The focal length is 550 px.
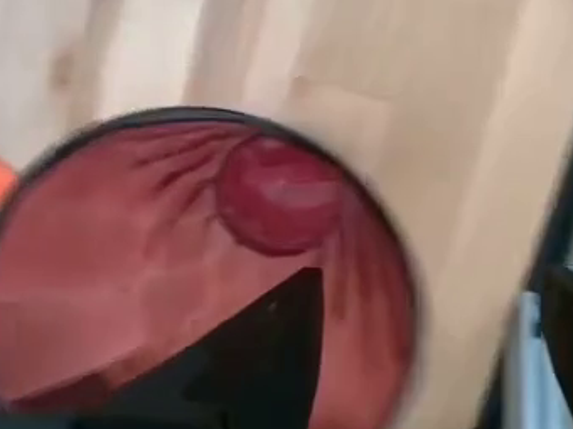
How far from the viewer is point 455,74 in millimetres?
253

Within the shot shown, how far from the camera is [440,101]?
257 mm

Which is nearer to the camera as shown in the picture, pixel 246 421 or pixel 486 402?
pixel 246 421

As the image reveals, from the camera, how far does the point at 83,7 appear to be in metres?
0.264

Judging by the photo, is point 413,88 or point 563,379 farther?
point 413,88

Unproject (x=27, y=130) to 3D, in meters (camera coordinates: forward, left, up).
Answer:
(0.281, 0.120, 0.040)

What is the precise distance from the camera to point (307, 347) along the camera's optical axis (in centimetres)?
9.0

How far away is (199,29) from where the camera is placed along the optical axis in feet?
0.854

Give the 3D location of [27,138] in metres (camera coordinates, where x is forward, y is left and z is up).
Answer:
(0.282, 0.120, 0.036)

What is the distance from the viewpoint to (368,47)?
25.4cm

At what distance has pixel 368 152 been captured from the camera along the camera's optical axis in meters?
0.267

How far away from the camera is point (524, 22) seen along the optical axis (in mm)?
243

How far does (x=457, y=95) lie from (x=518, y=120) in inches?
1.32

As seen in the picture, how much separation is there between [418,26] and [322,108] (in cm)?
6.0

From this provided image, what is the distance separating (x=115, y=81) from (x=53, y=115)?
0.034m

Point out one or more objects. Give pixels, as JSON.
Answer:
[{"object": "cup", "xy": [194, 276]}]

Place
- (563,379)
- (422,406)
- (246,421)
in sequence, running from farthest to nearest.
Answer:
(422,406), (563,379), (246,421)

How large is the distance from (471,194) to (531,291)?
66 millimetres
